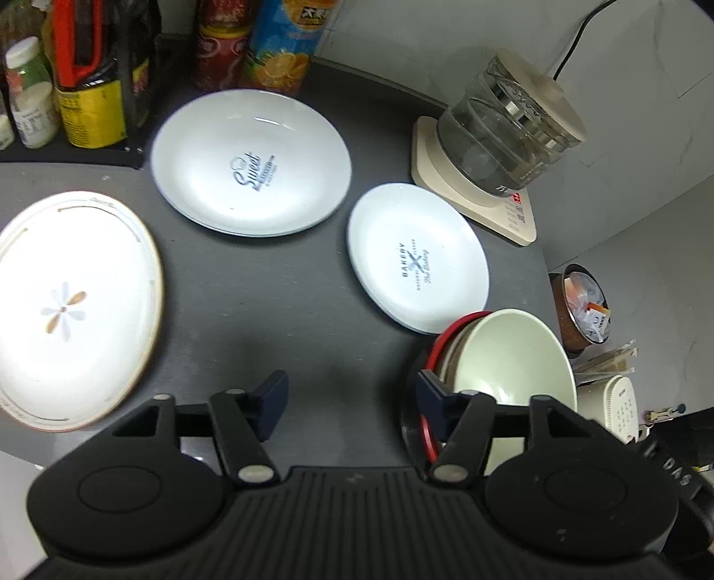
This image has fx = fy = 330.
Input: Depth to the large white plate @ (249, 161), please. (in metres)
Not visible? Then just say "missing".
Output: 0.313
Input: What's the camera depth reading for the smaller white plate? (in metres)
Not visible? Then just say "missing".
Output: 0.352
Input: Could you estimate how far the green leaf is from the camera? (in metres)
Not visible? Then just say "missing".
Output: missing
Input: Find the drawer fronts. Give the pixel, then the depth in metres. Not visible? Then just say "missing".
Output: missing
